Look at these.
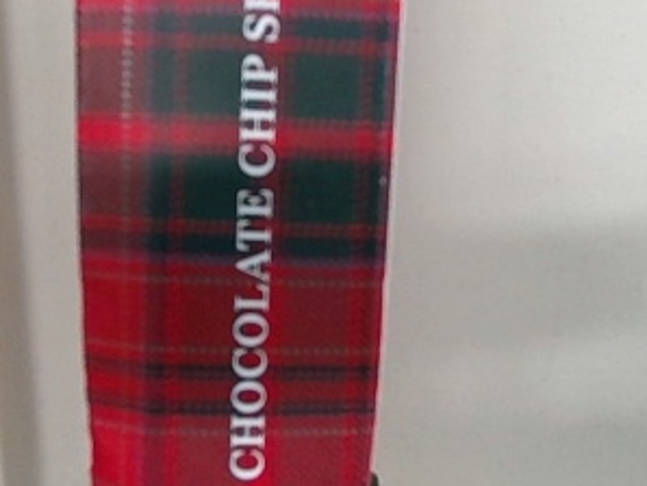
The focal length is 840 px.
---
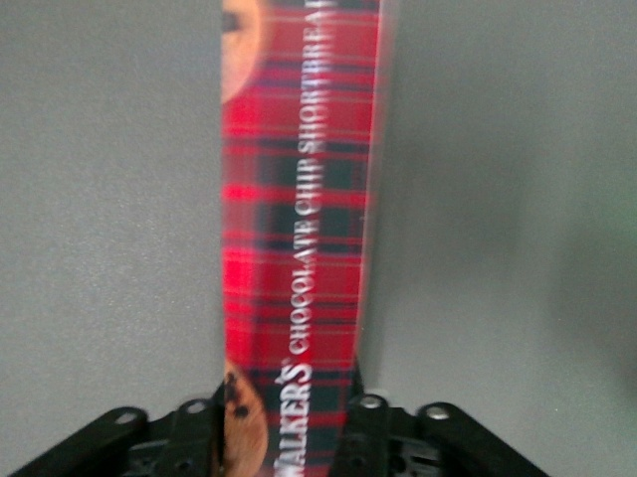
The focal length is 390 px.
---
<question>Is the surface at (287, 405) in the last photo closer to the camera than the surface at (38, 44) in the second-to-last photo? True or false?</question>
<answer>true</answer>
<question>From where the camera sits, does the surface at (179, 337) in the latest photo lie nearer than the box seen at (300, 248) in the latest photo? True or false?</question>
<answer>false</answer>
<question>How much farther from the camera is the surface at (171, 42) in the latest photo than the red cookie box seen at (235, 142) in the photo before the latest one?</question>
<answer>0.064 meters</answer>
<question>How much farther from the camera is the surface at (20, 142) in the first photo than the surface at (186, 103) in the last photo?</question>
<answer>0.028 meters</answer>
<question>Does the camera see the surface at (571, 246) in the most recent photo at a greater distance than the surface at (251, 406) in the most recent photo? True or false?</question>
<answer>true</answer>
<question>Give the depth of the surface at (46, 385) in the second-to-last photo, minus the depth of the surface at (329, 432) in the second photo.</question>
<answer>0.100 meters</answer>
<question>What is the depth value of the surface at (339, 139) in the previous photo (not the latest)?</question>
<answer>0.100 meters</answer>
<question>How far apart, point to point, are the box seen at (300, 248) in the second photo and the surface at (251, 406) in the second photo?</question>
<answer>0.047 meters</answer>
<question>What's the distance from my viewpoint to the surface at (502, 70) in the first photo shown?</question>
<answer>0.214 meters</answer>
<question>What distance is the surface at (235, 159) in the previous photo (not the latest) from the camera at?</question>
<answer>0.101 meters</answer>
